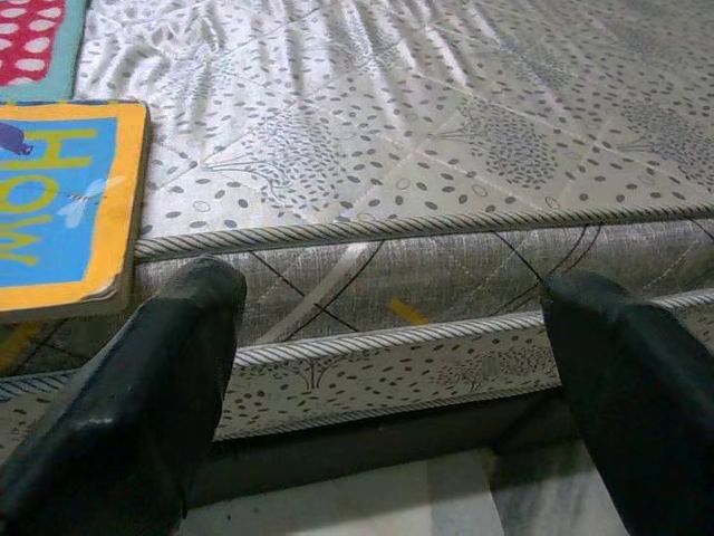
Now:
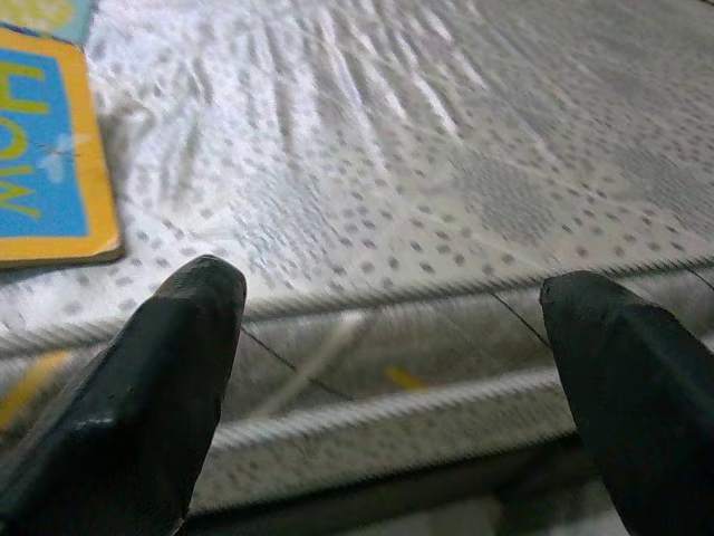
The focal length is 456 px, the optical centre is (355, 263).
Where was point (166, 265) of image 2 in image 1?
[181, 192]
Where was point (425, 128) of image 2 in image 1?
[435, 78]
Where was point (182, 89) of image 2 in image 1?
[195, 35]
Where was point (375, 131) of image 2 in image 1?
[385, 79]
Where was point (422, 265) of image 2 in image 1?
[426, 202]
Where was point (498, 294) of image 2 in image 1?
[499, 231]
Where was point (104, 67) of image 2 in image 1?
[118, 11]
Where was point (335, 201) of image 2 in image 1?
[344, 142]
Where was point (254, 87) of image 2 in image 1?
[267, 34]
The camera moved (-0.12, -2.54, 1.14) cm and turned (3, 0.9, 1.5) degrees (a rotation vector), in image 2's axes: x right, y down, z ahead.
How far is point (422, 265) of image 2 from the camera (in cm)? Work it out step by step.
In image 1: (426, 202)
Lens distortion: small
Corrected for the turn = (426, 202) rotated by (-3, -0.9, -1.5) degrees = (417, 225)
Disparity in y = 225 − 265 = -40 px
Pixels from centre = 225 − 263 = -38 px
Depth = (focal length × move down − pixels from centre × move ahead) / disparity = (456 × (-2.54) − (-38) × 1.14) / (-40) = (-1158.24 − (-43.32)) / (-40) = -1114.92 / (-40) = 27.9 cm
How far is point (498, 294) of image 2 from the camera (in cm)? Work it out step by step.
In image 1: (499, 231)
Lens distortion: small
Corrected for the turn = (499, 231) rotated by (-3, -0.9, -1.5) degrees = (490, 251)
Disparity in y = 251 − 294 = -43 px
Pixels from centre = 251 − 263 = -12 px
Depth = (focal length × move down − pixels from centre × move ahead) / disparity = (456 × (-2.54) − (-12) × 1.14) / (-43) = (-1158.24 − (-13.68)) / (-43) = -1144.56 / (-43) = 26.6 cm
